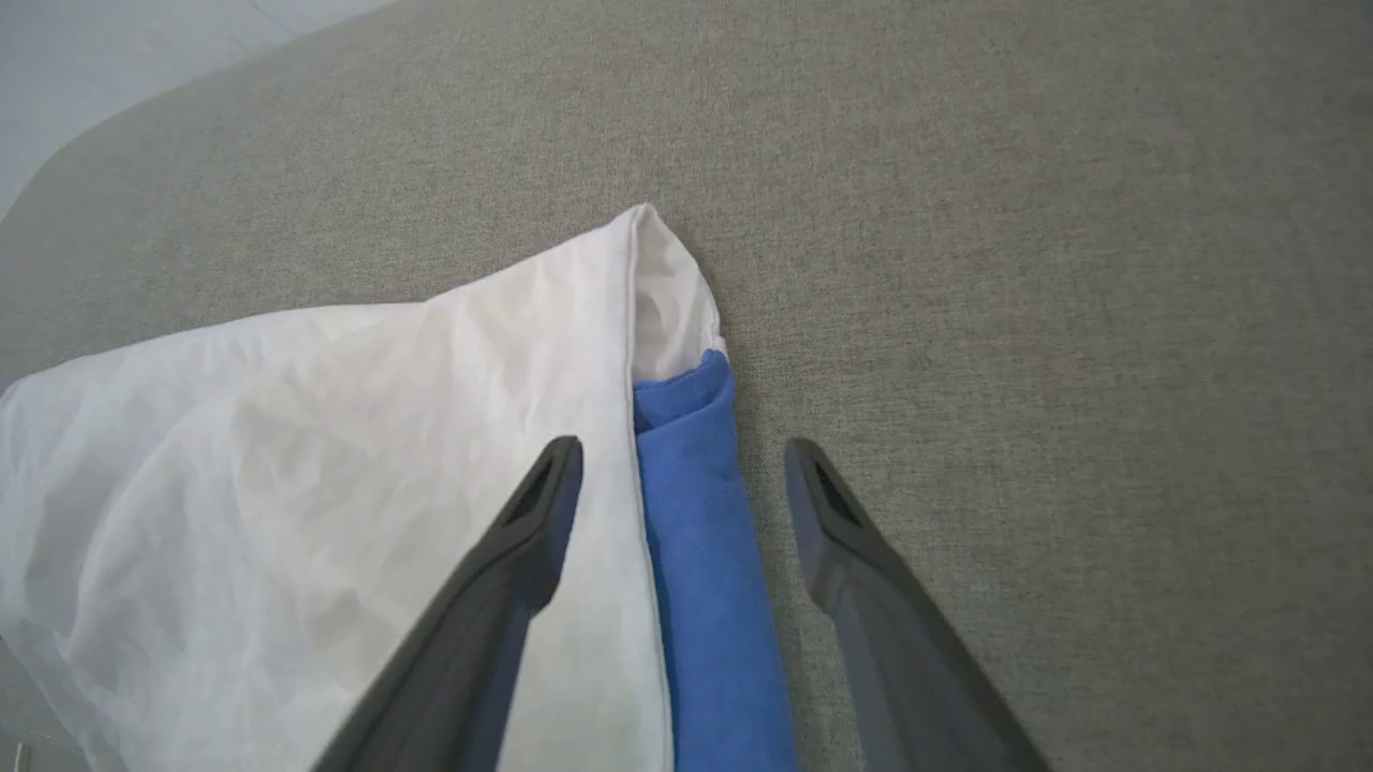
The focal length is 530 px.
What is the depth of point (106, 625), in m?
0.220
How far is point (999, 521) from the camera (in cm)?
14.8
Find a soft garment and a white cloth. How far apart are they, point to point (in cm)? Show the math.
Soft garment: pixel (732, 711), depth ≈ 13.9 cm
White cloth: pixel (264, 464), depth ≈ 17.6 cm
Offset across the image ≈ 16.5 cm
Depth offset = 17.6 - 13.9 = 3.7 cm
Distance = √(offset across the image² + depth offset²) = √(16.5² + 3.7²) = 16.9 cm
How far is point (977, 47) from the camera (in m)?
0.203
